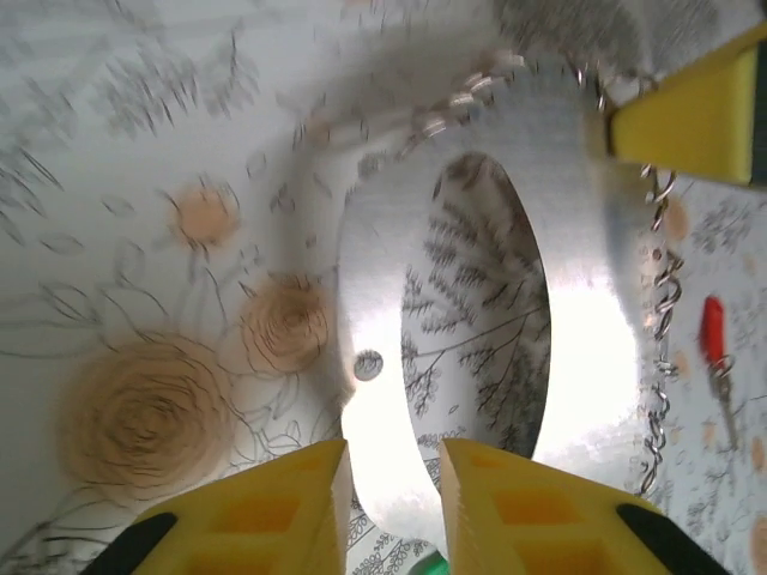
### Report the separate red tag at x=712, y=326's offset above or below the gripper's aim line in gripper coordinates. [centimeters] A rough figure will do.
7 cm down

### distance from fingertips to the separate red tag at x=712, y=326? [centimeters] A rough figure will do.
about 28 cm

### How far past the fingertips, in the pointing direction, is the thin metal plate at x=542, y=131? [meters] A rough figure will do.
about 0.09 m

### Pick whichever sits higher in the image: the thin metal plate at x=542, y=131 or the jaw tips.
the thin metal plate at x=542, y=131

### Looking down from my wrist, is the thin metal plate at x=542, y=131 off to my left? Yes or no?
no

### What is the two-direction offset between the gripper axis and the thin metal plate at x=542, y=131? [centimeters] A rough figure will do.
5 cm right, 5 cm up

